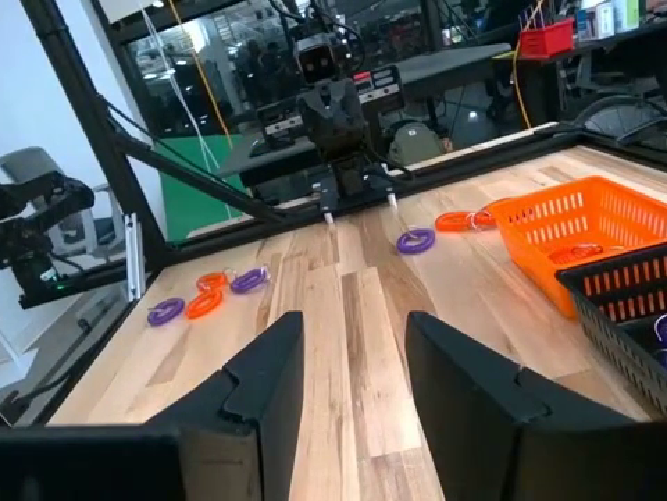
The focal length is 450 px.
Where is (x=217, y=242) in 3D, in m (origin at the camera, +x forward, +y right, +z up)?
(0.765, -0.198, 0.013)

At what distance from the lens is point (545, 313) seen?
1.221 feet

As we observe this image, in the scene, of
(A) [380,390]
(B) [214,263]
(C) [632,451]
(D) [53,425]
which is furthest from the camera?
(B) [214,263]

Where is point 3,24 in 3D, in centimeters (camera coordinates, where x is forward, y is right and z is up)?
(260.7, -196.7, 134.5)

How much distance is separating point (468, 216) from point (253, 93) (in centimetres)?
280.1

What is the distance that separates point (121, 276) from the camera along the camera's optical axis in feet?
2.482

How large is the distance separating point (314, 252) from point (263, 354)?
1.825ft

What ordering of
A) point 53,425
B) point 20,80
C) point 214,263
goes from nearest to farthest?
point 53,425 < point 214,263 < point 20,80

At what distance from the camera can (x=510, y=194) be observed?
2.050ft

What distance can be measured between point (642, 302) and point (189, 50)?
10.386 feet

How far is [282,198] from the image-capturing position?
960 mm

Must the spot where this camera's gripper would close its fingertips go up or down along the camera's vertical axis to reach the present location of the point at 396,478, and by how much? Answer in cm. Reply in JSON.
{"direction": "down", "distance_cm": 11.9}

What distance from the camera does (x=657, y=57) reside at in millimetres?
2449

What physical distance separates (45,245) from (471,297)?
750mm

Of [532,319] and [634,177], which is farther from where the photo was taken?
[634,177]

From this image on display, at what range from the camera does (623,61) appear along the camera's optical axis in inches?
100.29

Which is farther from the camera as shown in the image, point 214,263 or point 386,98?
point 214,263

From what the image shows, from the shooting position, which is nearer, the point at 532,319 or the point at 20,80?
the point at 532,319

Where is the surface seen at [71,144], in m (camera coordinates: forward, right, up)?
(2.938, -1.743, 0.707)

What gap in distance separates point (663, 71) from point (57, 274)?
2952mm

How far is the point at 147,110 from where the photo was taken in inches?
120.16

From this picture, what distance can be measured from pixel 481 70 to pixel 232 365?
1282 millimetres

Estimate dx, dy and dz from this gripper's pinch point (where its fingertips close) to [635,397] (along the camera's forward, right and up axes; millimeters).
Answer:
(169, 176, -70)

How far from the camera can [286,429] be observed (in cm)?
7.9

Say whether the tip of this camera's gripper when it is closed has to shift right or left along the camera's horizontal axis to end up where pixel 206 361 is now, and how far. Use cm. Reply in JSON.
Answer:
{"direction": "left", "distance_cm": 13.7}

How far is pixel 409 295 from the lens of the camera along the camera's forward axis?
1.512ft

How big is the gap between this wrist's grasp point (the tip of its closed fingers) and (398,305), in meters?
0.348
